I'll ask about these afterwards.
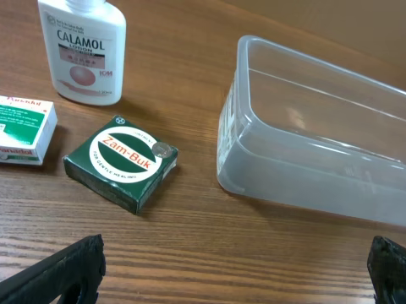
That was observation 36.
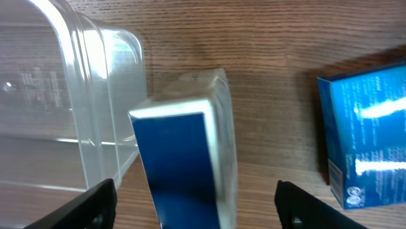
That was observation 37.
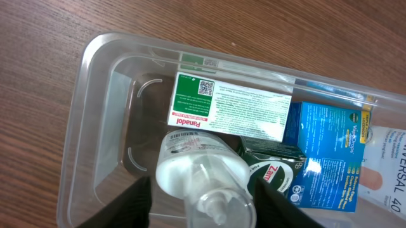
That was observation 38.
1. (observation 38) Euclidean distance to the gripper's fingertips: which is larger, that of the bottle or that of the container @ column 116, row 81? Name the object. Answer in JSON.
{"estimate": "container"}
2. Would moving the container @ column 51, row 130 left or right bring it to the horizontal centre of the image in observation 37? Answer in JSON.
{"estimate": "right"}
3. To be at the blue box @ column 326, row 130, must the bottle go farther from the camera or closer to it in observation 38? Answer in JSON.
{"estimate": "farther"}
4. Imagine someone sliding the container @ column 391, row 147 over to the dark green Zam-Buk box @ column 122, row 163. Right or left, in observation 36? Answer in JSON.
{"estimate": "left"}
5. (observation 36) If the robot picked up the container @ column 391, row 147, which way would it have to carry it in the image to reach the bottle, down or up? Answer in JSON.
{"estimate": "up"}
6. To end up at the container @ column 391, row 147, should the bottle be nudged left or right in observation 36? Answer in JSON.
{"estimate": "right"}
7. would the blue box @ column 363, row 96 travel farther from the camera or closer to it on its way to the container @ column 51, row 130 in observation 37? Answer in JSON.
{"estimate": "farther"}
